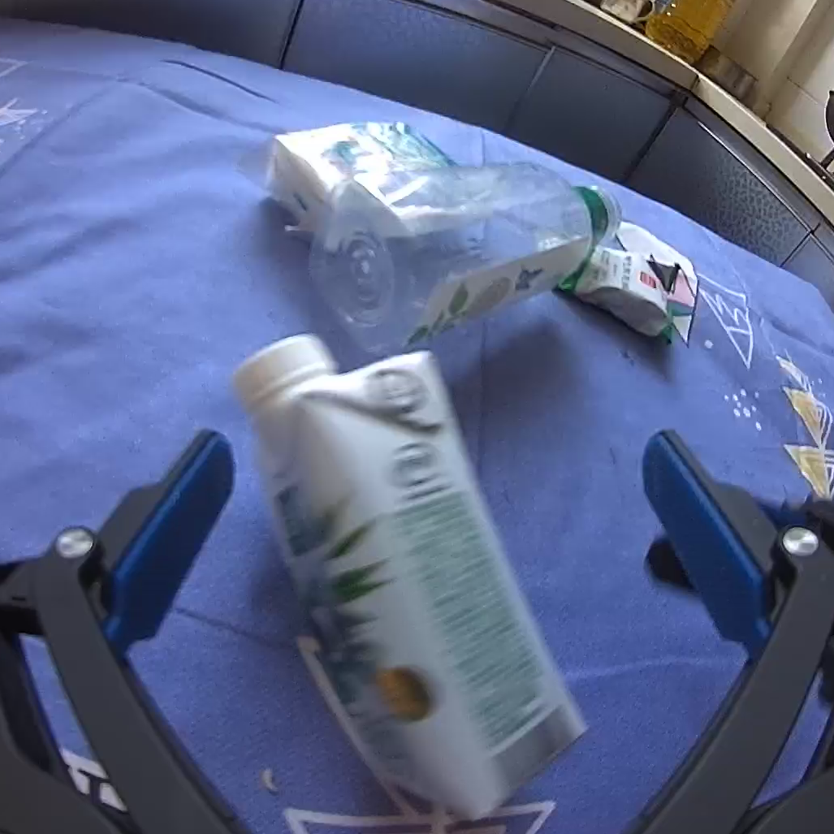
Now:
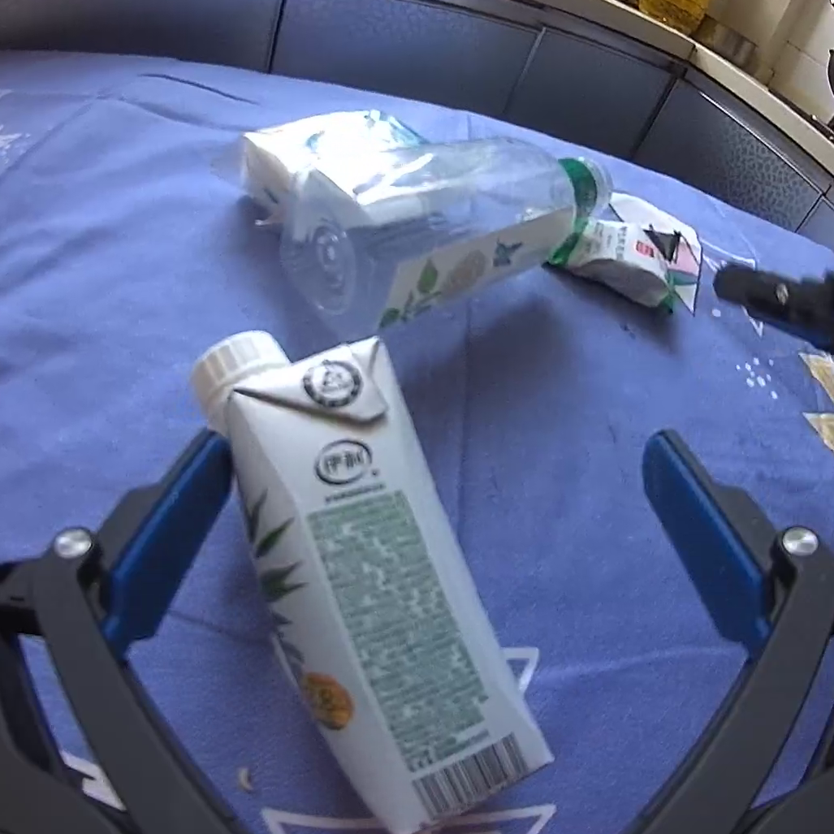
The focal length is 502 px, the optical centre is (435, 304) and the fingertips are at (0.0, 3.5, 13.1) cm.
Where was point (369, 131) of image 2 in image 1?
[398, 144]
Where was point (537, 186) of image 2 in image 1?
[550, 210]
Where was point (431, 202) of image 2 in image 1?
[467, 225]
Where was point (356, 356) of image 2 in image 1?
[412, 366]
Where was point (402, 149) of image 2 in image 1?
[434, 168]
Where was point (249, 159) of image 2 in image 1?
[278, 162]
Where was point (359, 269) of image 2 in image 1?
[397, 284]
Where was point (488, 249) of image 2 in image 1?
[513, 274]
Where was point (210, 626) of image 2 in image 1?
[236, 630]
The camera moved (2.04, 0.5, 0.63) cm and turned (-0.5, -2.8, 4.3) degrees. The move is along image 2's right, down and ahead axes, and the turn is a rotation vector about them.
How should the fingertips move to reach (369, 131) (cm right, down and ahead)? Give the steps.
Match in image 1: (398, 144)
Lens distortion: small
Without the rotation = (398, 144) rotated by (0.5, 2.8, -4.3) degrees = (410, 142)
Parallax in x = 410 - 369 = 41 px
Pixels from centre = 410 - 435 = -25 px
Depth = (focal length * move right - pixels from centre * move ahead) / parallax = (502 * 2.04 - (-25) * 0.63) / 41 = (1024.08 - (-15.75)) / 41 = 1039.83 / 41 = 25.4 cm
Right of the camera: about -3.5 cm
Down from the camera: about -9.2 cm
From the fingertips = (right, down, depth) - fingertips = (-3.5, -9.2, 25.4) - (0.0, 3.5, 13.1) = (-3.5, -12.7, 12.3) cm
Between the fingers? no
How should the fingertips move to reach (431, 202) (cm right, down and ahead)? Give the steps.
Match in image 1: (467, 225)
Lens distortion: small
Without the rotation = (467, 225) rotated by (0.5, 2.8, -4.3) degrees = (486, 217)
Parallax in x = 486 - 431 = 55 px
Pixels from centre = 486 - 435 = 51 px
Depth = (focal length * move right - pixels from centre * move ahead) / parallax = (502 * 2.04 - 51 * 0.63) / 55 = (1024.08 - 32.13) / 55 = 991.95 / 55 = 18.0 cm
Right of the camera = (x - centre x) * depth / focal length = (431 - 435) * 18.0 / 502 = -0.1 cm
Down from the camera = (y - centre y) * depth / focal length = (202 - 304) * 18.0 / 502 = -3.7 cm
From the fingertips = (right, down, depth) - fingertips = (-0.1, -3.7, 18.0) - (0.0, 3.5, 13.1) = (-0.1, -7.2, 4.9) cm
Between the fingers? no
